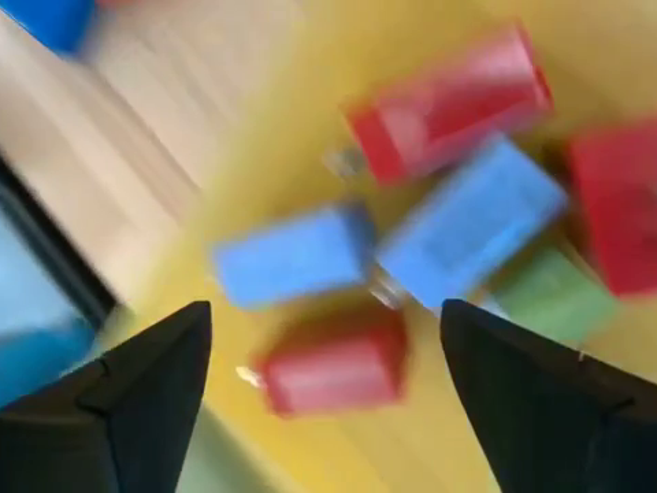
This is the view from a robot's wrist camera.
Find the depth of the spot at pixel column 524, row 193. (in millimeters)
138 millimeters
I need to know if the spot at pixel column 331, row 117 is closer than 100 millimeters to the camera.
no
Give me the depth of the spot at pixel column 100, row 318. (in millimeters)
261 millimeters
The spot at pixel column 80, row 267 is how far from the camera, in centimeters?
25.9 centimeters
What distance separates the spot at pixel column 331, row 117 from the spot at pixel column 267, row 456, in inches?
7.5 inches
